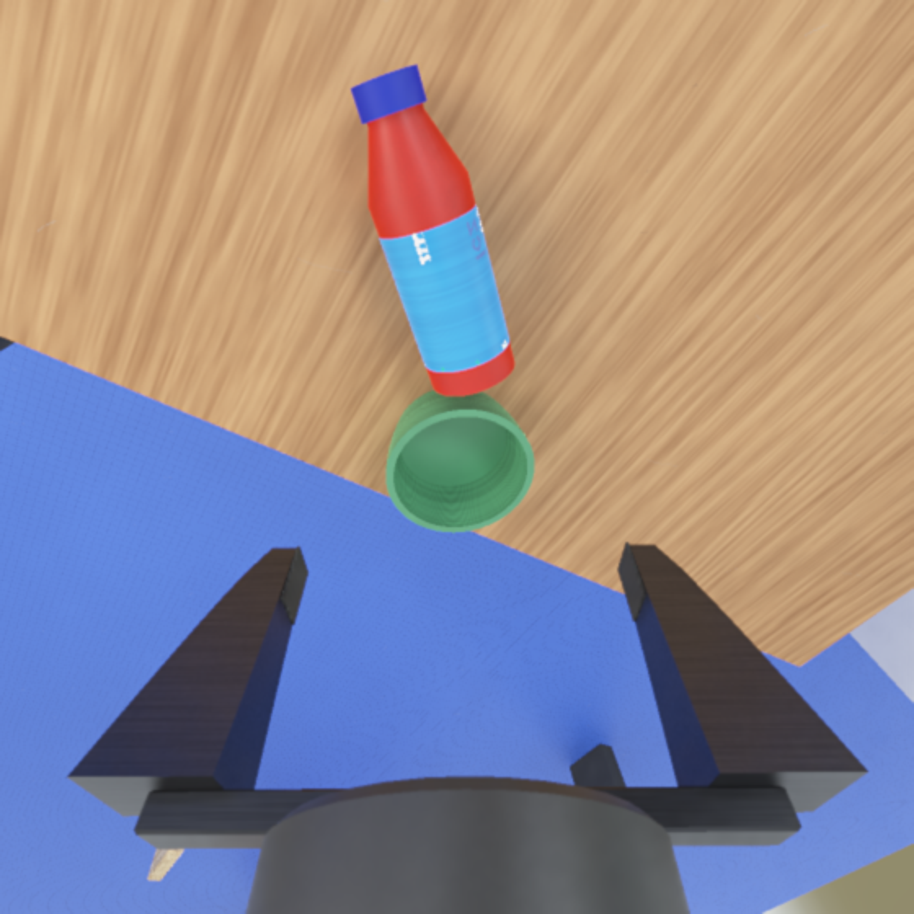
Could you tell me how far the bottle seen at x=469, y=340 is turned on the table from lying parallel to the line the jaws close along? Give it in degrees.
74

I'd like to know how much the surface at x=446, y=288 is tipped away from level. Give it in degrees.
3

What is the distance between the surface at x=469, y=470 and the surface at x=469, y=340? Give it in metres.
0.121

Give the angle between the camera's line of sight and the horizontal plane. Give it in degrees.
56

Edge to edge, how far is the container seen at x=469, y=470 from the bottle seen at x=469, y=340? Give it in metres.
0.009

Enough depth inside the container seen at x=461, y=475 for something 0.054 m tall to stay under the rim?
no

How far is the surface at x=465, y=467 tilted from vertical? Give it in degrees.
90

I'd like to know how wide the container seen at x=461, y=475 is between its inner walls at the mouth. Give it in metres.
0.083

